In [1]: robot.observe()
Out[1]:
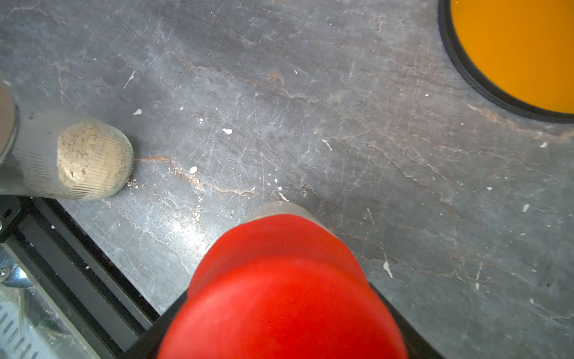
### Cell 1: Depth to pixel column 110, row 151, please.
~0.204 m.

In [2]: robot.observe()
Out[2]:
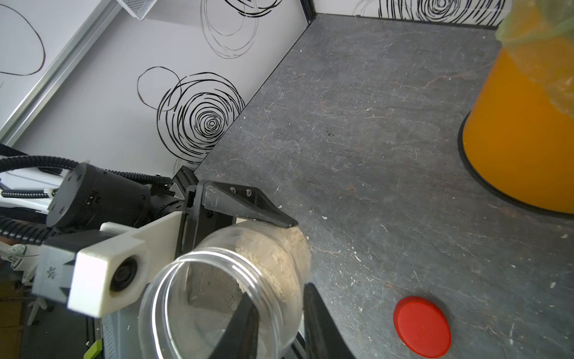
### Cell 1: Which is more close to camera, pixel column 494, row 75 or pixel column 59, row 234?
Pixel column 494, row 75.

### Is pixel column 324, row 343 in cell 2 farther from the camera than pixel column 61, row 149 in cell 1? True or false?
False.

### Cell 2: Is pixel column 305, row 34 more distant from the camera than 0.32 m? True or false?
True.

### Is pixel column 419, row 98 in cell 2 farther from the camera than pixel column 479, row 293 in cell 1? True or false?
True.

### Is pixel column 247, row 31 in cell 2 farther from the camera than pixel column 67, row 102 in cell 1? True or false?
True.

